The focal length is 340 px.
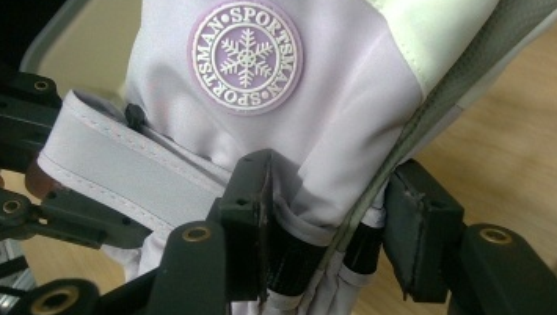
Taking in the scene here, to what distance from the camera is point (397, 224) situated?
85 millimetres

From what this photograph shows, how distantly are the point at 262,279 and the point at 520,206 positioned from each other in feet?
0.557

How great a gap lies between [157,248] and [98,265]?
232 millimetres

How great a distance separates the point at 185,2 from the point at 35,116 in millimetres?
97

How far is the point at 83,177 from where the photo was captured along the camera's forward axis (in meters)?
0.097

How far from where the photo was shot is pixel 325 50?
84mm

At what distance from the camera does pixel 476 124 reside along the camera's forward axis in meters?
0.208

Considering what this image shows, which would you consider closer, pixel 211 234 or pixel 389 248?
pixel 211 234

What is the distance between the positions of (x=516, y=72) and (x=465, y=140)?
5.5cm

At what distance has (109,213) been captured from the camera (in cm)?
11.1

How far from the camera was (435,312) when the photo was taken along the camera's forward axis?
17.8cm

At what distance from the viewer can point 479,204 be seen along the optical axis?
7.43 inches

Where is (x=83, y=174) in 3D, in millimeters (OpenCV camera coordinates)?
(-54, 5, 97)

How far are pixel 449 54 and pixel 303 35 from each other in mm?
34

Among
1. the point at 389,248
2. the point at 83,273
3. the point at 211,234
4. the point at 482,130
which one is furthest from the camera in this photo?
the point at 83,273

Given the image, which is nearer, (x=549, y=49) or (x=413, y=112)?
(x=413, y=112)

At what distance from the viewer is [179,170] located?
9.8 centimetres

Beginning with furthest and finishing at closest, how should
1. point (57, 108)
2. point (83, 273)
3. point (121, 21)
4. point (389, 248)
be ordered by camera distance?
point (121, 21)
point (83, 273)
point (57, 108)
point (389, 248)

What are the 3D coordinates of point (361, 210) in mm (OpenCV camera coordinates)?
(23, 14, 91)

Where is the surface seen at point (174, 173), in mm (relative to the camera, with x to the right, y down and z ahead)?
(-29, 4, 98)

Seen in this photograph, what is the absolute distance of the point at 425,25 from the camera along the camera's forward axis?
7.1 centimetres

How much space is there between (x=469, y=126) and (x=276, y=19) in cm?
17.5

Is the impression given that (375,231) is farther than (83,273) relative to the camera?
No
